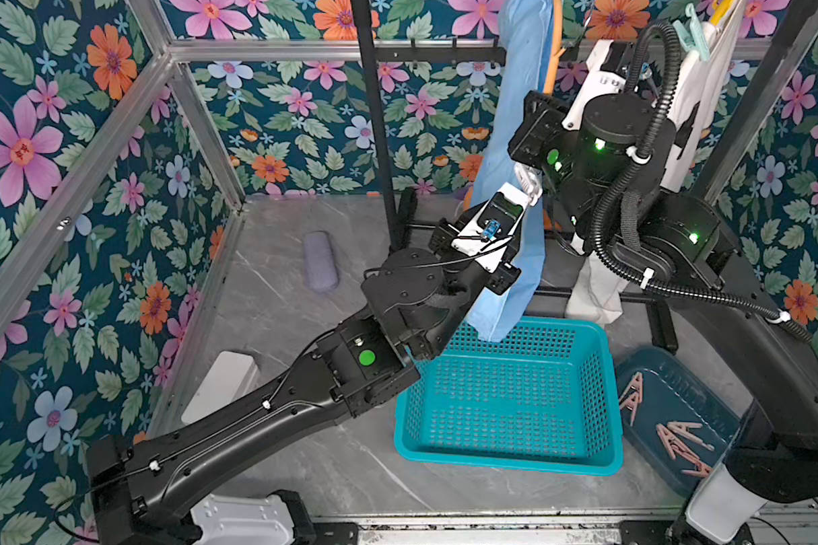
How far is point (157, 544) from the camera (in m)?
0.40
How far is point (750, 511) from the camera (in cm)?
54.8
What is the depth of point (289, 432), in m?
0.43
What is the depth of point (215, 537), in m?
0.50
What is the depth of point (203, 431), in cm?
42.4
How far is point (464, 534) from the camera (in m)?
0.78
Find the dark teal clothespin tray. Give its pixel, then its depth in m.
(668, 408), 0.890 m
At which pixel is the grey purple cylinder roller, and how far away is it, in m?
(316, 244), 1.106 m
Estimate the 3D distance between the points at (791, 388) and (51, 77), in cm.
96.7
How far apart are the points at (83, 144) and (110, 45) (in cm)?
18.4
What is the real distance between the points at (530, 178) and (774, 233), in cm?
77.5
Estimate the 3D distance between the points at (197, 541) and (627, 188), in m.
0.51
